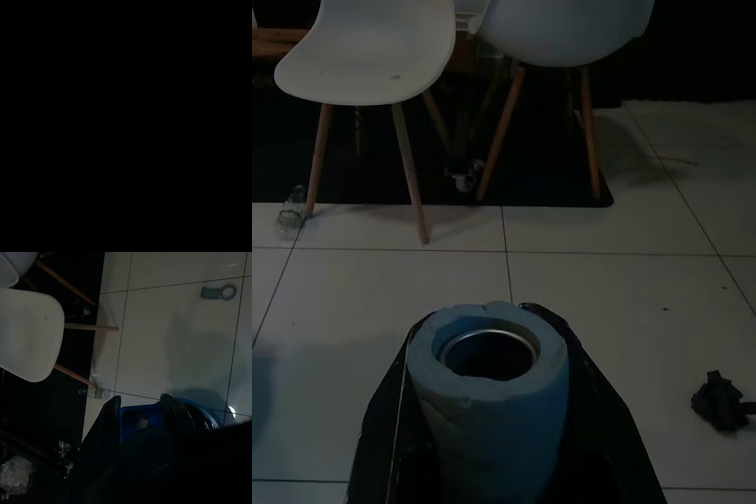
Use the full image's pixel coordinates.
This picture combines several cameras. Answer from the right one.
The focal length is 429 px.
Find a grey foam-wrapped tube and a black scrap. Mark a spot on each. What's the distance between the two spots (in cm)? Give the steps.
Grey foam-wrapped tube: at (488, 394), depth ≈ 6.0 cm
Black scrap: at (721, 401), depth ≈ 80.3 cm
Gap across the image ≈ 57.6 cm
Depth gap = 80.3 - 6.0 = 74.3 cm
Total distance = sqrt(gap across the image^2 + depth gap^2) = sqrt(57.6^2 + 74.3^2) = 94.0 cm
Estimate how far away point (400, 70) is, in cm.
98.8
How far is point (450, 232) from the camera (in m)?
1.19
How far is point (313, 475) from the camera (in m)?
0.76
